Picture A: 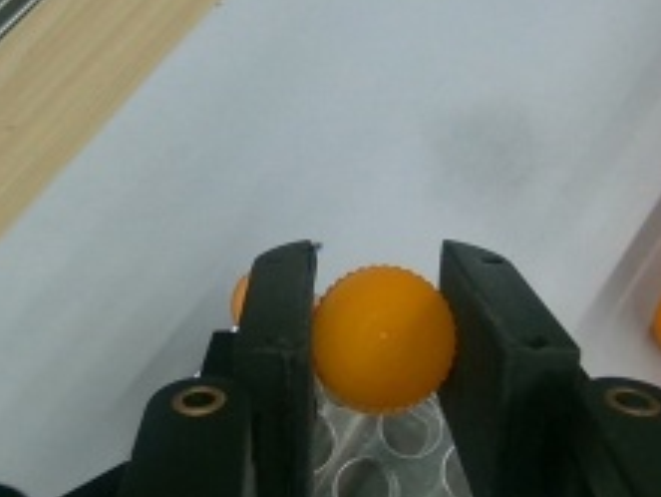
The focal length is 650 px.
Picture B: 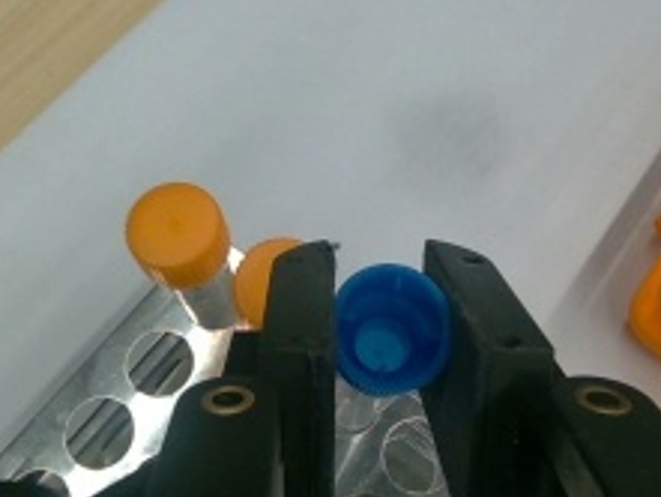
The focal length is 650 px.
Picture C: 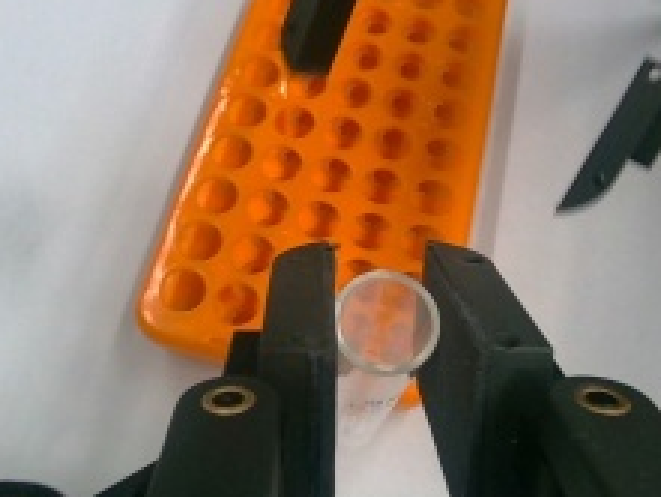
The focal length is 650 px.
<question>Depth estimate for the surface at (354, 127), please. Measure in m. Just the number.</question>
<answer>0.298</answer>
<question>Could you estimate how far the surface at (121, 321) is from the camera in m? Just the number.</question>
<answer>0.305</answer>
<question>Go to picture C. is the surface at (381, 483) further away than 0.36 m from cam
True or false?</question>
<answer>false</answer>
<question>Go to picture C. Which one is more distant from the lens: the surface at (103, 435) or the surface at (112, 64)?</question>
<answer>surface at (112, 64)</answer>
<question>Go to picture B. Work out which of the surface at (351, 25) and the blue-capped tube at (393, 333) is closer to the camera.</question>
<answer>blue-capped tube at (393, 333)</answer>
